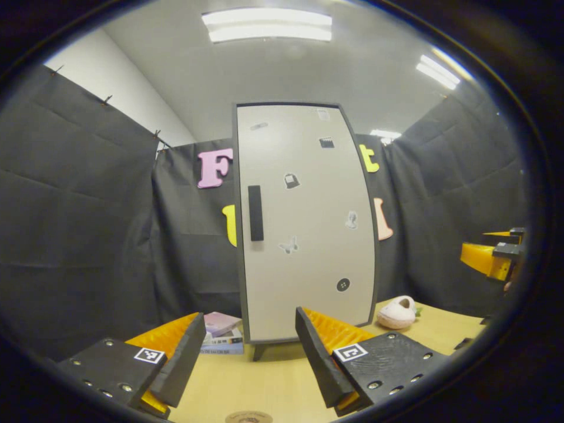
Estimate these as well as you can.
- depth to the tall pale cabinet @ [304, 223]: 455 millimeters
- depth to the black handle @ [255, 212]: 430 millimeters
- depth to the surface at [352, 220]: 476 millimeters
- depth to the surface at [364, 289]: 449 millimeters
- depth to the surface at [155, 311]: 803 millimeters
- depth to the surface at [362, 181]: 500 millimeters
